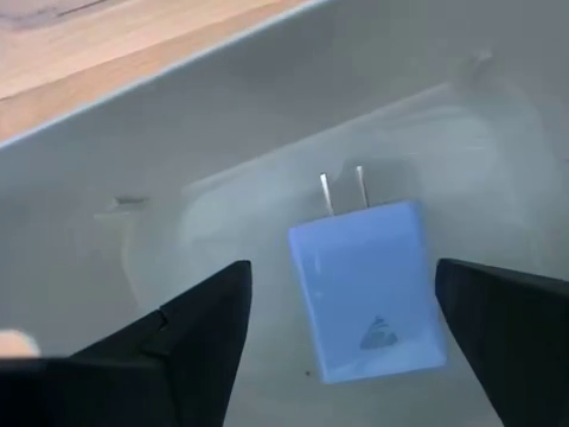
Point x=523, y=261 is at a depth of 14 centimeters.
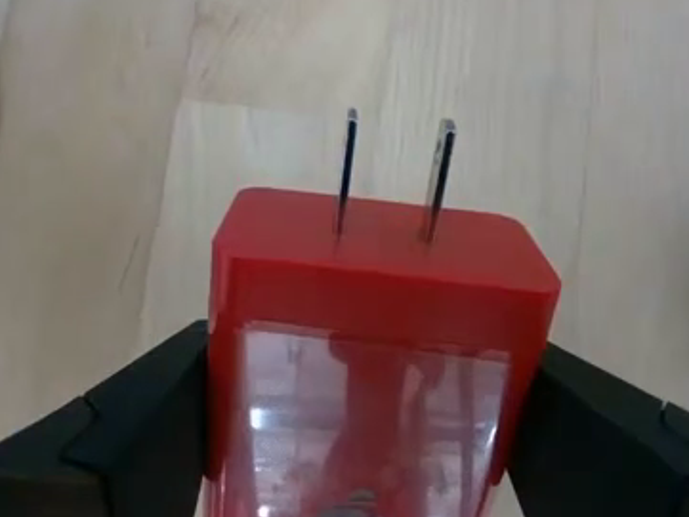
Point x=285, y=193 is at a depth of 10 centimeters.
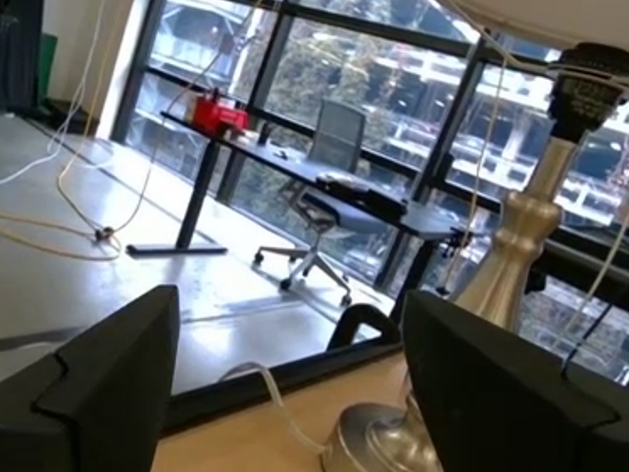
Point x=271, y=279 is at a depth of 327 centimeters.
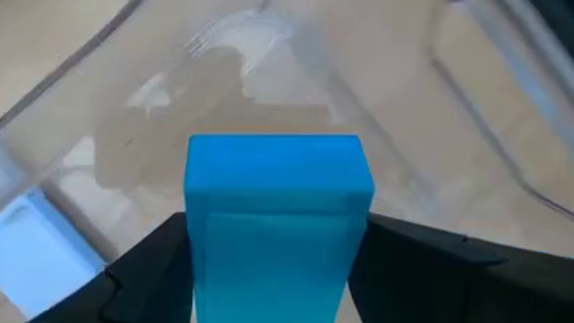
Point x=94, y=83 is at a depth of 18 centimeters.
